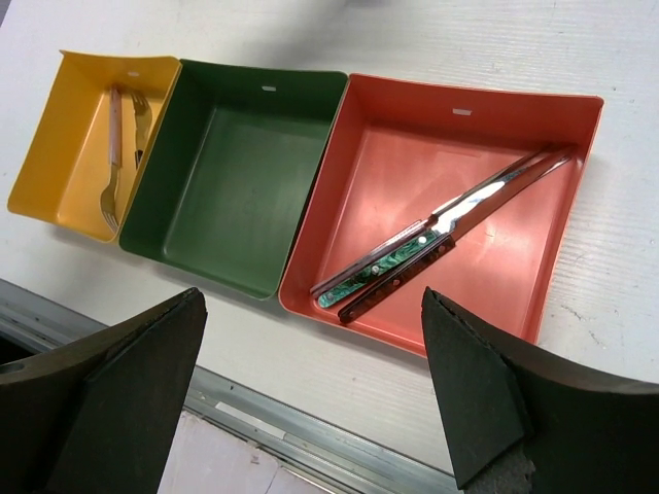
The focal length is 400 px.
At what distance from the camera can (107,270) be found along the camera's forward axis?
0.46 m

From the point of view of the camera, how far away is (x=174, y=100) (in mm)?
402

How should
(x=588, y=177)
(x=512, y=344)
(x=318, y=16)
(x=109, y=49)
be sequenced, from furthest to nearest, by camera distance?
1. (x=109, y=49)
2. (x=318, y=16)
3. (x=588, y=177)
4. (x=512, y=344)

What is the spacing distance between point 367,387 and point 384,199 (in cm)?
16.4

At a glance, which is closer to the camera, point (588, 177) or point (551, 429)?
point (551, 429)

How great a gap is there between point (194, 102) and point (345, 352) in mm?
302

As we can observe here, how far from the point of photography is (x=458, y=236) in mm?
332

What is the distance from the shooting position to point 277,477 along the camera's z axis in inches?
13.37

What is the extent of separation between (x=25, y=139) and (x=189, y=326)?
0.60 metres

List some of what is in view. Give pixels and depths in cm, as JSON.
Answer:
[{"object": "yellow tray", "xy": [46, 165], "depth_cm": 48.0}, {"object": "red tray", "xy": [412, 154], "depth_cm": 36.3}, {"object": "green tray", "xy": [247, 174], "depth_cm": 42.0}]

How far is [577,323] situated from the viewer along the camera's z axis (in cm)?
29.4

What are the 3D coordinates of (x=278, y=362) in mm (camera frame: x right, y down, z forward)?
(-47, 100, 367)

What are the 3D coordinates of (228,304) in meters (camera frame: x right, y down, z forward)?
(-0.100, 0.050, 0.397)

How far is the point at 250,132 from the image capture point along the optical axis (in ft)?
1.41

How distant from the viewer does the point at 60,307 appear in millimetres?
478

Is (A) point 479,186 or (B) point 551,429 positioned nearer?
(B) point 551,429

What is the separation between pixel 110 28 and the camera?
54.6cm

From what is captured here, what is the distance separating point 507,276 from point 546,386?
0.27m
